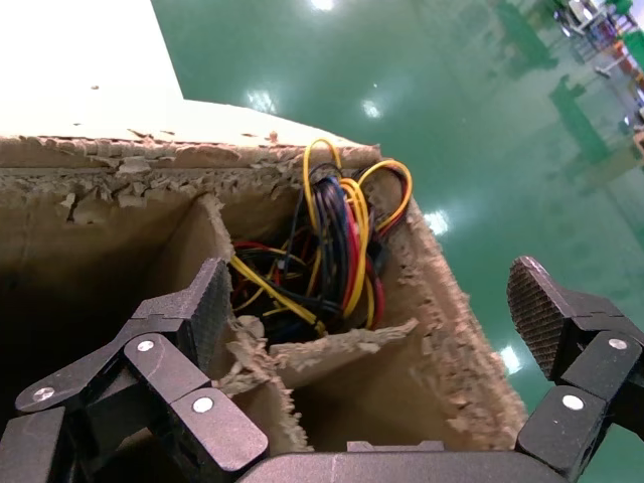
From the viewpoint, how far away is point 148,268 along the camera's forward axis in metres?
0.238

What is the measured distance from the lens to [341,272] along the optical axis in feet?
0.700

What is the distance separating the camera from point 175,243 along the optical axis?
222 millimetres

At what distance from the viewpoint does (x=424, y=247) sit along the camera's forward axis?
251 millimetres

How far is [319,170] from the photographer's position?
231 millimetres

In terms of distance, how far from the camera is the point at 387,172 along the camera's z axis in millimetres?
257

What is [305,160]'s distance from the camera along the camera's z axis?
8.58 inches

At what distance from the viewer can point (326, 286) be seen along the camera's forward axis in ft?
0.716

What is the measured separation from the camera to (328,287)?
21.9 centimetres
